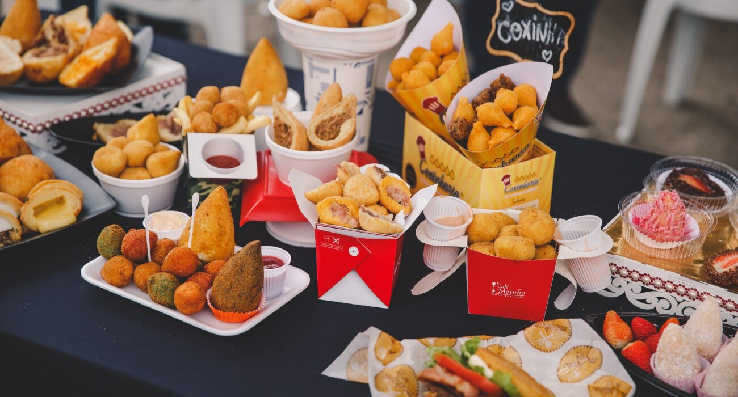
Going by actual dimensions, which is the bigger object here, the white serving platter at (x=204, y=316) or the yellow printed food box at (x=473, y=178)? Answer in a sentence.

Of the white serving platter at (x=204, y=316) and the yellow printed food box at (x=473, y=178), the bigger one in real life is the white serving platter.

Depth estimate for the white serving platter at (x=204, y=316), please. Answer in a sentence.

Seen from the camera, the white serving platter at (x=204, y=316) lies at a depth of 961 mm.

